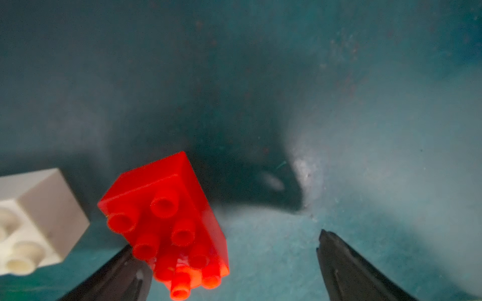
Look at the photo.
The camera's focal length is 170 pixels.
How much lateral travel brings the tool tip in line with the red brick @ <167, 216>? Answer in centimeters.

Best guess: 2.5 cm left.

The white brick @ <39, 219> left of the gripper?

Yes.

